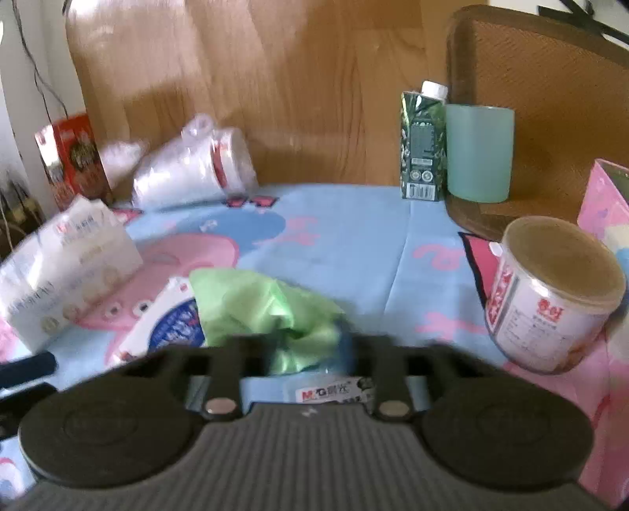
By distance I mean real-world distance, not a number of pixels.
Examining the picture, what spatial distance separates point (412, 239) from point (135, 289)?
24.3 cm

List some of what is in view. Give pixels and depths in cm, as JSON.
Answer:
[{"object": "green cloth", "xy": [260, 307], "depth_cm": 15.4}]

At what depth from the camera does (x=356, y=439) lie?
0.05 meters

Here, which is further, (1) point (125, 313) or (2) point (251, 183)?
(2) point (251, 183)

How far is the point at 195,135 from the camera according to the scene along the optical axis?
365mm

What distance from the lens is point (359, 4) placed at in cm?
24.8

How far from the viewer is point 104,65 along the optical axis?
38.6cm

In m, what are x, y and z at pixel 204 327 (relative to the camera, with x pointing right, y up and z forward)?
(-0.058, -0.043, 0.154)

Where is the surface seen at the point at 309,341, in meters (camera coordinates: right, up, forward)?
(0.001, -0.039, 0.124)

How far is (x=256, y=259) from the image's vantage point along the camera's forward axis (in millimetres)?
238

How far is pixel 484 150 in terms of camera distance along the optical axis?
240 mm

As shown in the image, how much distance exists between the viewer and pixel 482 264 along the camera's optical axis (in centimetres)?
18.9

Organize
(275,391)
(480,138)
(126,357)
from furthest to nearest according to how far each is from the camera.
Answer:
1. (480,138)
2. (126,357)
3. (275,391)

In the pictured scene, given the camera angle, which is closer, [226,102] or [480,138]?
[480,138]

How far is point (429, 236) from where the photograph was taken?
233mm

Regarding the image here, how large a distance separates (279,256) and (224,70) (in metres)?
0.31

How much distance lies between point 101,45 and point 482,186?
68.5cm

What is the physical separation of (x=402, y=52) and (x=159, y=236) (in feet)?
1.17
